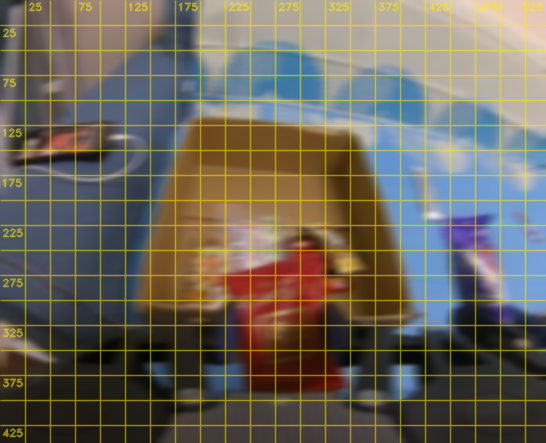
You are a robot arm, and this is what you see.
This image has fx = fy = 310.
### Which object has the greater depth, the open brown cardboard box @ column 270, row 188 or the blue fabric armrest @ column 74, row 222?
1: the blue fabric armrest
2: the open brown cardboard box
2: the open brown cardboard box

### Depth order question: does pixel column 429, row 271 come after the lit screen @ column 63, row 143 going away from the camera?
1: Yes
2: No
1: Yes

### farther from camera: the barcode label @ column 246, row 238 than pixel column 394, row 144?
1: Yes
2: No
2: No

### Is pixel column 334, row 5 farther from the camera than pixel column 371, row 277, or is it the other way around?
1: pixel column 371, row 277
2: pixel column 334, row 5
2: pixel column 334, row 5

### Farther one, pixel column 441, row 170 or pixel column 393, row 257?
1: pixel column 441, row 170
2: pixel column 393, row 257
1: pixel column 441, row 170

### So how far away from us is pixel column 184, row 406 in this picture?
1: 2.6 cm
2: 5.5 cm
2: 5.5 cm

